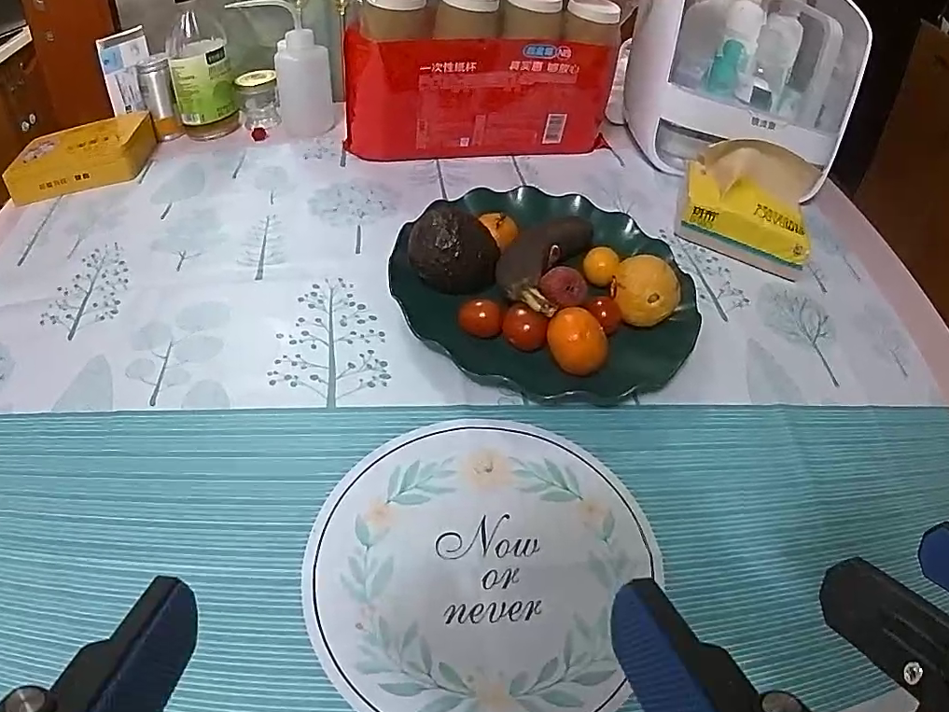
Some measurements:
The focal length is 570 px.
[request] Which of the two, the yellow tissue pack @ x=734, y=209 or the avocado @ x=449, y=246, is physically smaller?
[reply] The avocado.
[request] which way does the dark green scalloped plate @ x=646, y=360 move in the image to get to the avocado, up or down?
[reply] Up.
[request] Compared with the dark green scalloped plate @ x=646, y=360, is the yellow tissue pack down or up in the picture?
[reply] Up.
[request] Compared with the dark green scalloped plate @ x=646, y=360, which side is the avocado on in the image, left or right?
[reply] Left.
